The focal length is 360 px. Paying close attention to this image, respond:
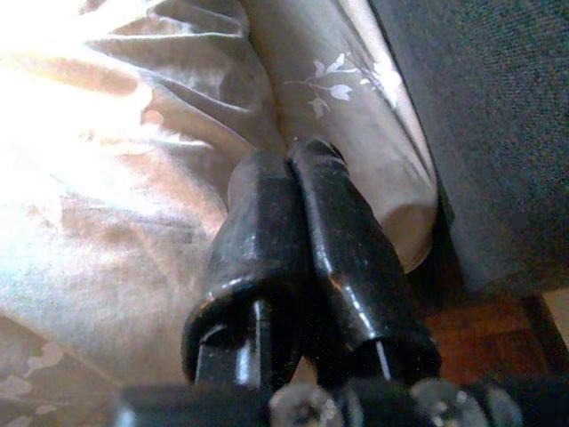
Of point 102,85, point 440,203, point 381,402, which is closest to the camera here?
point 381,402

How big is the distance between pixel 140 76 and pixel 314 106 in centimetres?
18.2

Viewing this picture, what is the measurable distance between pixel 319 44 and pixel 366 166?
162 mm

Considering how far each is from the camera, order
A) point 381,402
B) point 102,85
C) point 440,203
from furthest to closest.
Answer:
point 440,203 → point 102,85 → point 381,402

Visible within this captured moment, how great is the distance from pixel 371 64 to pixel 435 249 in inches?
8.01

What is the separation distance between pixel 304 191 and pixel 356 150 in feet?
0.919

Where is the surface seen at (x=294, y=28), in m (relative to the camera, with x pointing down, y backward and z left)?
(-0.212, -0.410, -0.010)

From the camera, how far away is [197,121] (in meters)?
0.213

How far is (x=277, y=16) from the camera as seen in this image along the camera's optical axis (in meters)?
0.423

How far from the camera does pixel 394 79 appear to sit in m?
0.350

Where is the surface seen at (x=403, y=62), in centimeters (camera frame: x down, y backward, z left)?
(-12.8, -30.6, -10.2)

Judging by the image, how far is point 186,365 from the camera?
0.222ft

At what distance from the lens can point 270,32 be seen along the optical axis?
41.7 cm

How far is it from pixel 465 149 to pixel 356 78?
0.159 m

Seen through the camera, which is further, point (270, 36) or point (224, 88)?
point (270, 36)

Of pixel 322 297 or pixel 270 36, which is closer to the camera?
pixel 322 297

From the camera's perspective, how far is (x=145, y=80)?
232 mm

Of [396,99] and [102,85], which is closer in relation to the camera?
[102,85]

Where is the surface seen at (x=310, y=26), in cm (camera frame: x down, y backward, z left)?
(-21.1, -40.5, -2.8)

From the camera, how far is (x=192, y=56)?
272 millimetres

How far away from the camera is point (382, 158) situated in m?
0.326

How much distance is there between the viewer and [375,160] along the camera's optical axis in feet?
1.072
